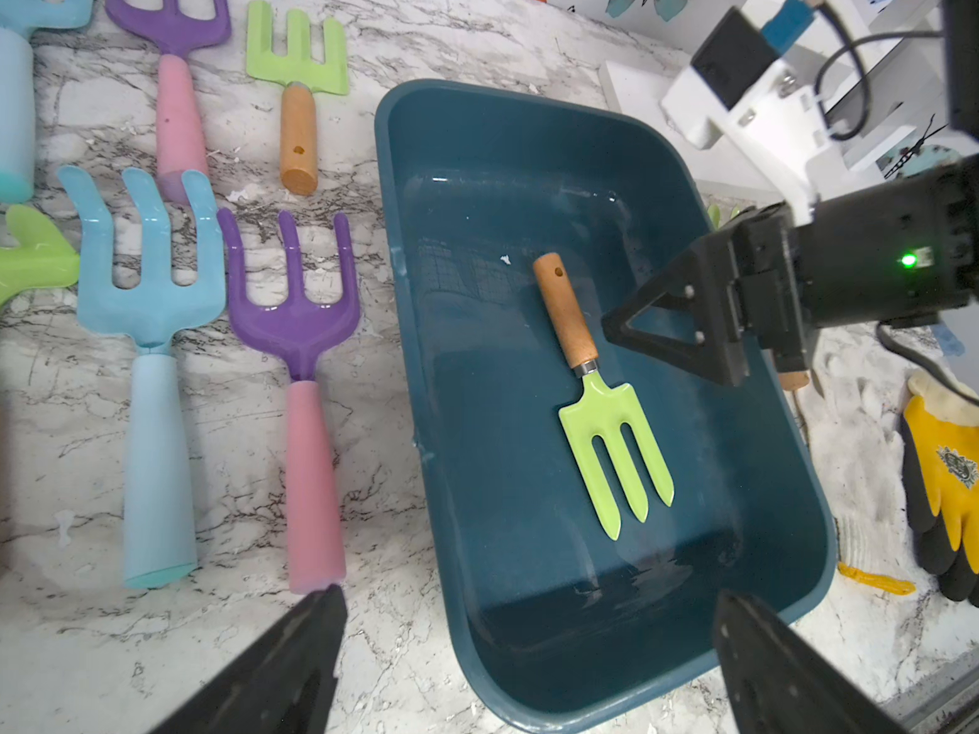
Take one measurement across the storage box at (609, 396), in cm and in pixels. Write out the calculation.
Real size ≈ 35.3 cm
Edges: (557, 101), (663, 694)
Size in the image = √((663 − 557)² + (694 − 101)²) = 602 px
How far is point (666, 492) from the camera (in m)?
0.309
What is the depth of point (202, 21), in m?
0.311
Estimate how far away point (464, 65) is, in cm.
40.9
